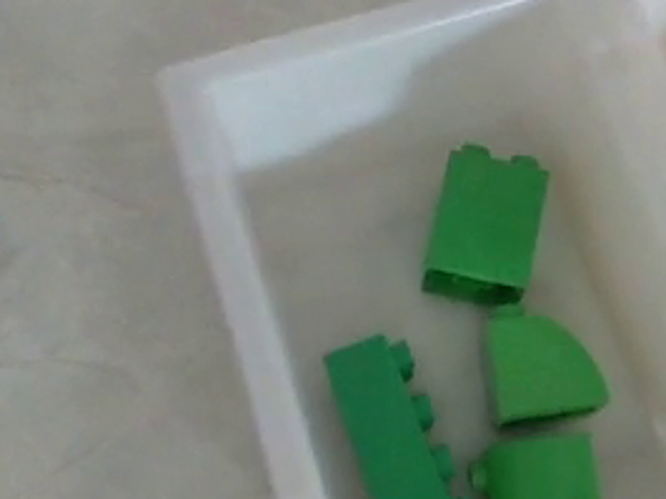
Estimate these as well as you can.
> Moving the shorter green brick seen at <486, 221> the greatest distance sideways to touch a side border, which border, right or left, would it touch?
Left
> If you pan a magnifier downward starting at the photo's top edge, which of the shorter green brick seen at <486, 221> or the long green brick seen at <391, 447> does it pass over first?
The shorter green brick
